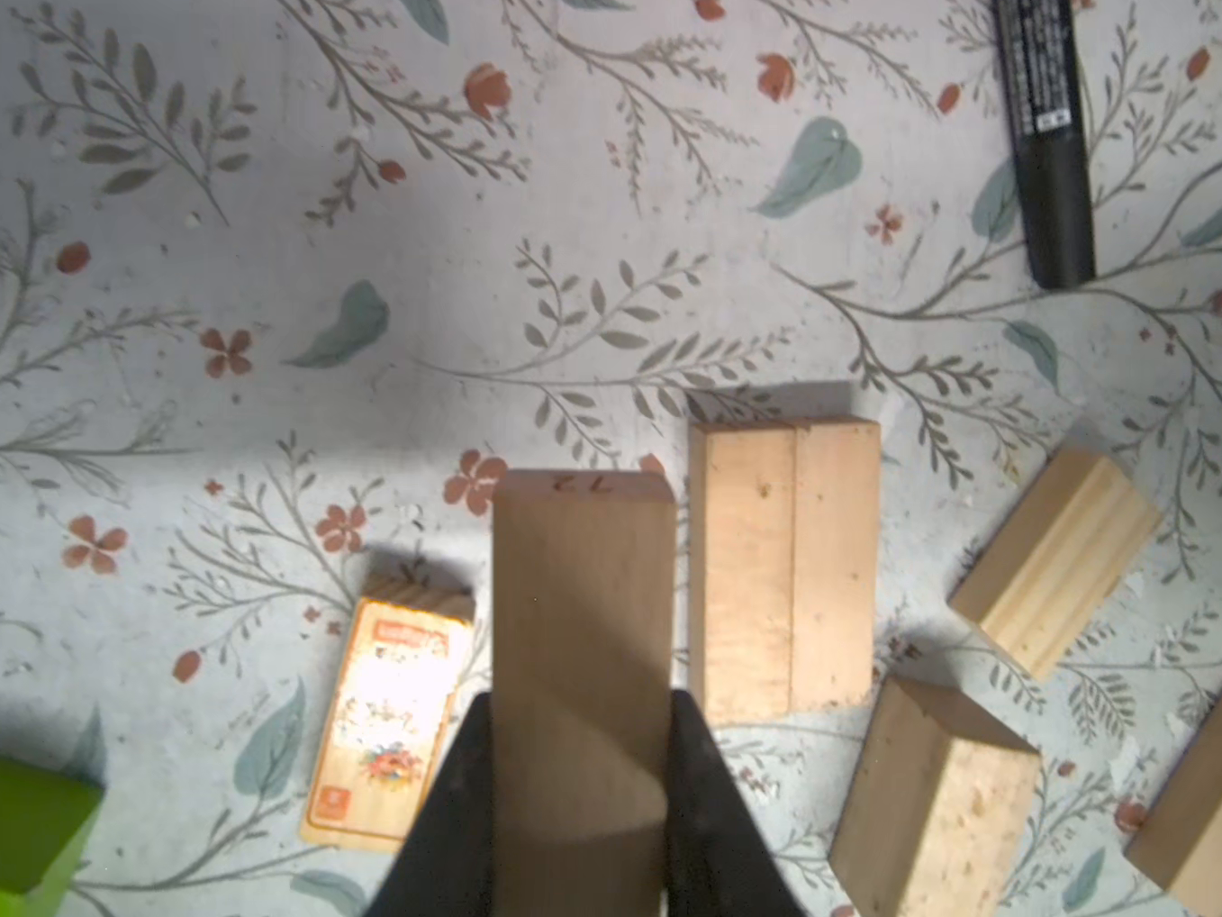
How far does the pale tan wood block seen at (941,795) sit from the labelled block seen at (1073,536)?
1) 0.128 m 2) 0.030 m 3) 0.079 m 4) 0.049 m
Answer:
3
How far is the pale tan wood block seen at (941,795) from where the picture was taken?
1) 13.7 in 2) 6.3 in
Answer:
2
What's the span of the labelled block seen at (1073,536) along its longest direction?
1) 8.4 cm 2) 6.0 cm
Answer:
2
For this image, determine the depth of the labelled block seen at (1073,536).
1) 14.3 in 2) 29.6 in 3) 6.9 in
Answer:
3
